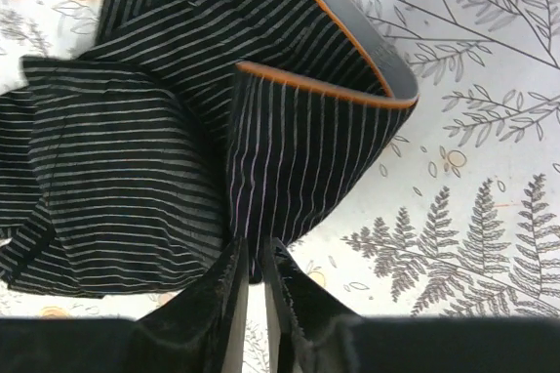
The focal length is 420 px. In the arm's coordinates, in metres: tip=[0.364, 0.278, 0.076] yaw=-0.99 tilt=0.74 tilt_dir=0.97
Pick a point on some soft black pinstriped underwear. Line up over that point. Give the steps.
Soft black pinstriped underwear: at (175, 144)
Where the gripper would land: (268, 235)
Gap right in the image ~ -0.054 m
Gap up in the image ~ 0.033 m
Image right, in the arm's axes = (cos(yaw), sin(yaw)) = (cos(-0.99), sin(-0.99)) = (0.549, -0.836)
Image up, in the arm's axes = (-sin(yaw), cos(yaw)) = (0.836, 0.549)
Move = gap right * image right + gap up * image up = -0.054 * (0.549, -0.836) + 0.033 * (0.836, 0.549) = (-0.002, 0.063) m
Target = tip + move = (0.364, 0.278) + (-0.002, 0.063) = (0.362, 0.341) m
Length of the move = sqrt((-0.002)**2 + 0.063**2) = 0.063 m
Already lined up (within 0.02 m)? 0.063 >= 0.02, so no
